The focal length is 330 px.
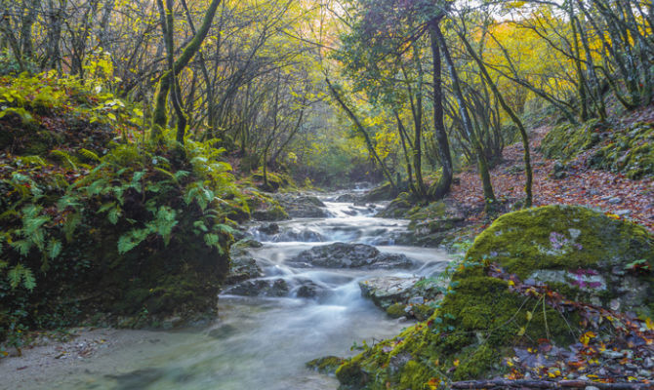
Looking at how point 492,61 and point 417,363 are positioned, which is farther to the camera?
point 492,61

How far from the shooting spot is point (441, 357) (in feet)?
8.25

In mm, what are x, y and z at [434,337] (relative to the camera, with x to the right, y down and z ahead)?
(867, 1149, 2662)

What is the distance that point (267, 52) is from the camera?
1372 centimetres

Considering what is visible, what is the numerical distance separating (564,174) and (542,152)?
5018 millimetres

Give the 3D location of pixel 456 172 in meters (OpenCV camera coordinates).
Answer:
(7.55, -1.34, 19.33)

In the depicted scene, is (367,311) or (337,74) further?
(337,74)

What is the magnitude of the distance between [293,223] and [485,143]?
11010 millimetres

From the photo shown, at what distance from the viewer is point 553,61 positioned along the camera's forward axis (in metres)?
18.0

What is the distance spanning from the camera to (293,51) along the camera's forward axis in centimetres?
1385

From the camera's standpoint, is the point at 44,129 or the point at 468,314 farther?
the point at 44,129

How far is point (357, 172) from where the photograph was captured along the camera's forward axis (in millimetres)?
34500

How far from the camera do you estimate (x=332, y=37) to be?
48.6ft

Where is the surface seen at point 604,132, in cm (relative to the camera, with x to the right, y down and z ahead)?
(931, -211, 1110)

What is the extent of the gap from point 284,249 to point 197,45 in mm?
5654

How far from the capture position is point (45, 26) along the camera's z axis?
785cm

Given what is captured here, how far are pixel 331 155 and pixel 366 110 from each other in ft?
51.2

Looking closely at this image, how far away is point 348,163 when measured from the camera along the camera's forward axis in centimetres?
3250

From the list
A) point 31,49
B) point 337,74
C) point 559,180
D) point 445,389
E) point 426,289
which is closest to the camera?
point 445,389

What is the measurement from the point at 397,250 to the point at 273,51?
9.81 meters

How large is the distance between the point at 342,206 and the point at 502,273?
16.2 metres

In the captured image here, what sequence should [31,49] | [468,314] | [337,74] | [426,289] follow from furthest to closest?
[337,74]
[31,49]
[426,289]
[468,314]

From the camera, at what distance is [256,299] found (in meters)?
6.64
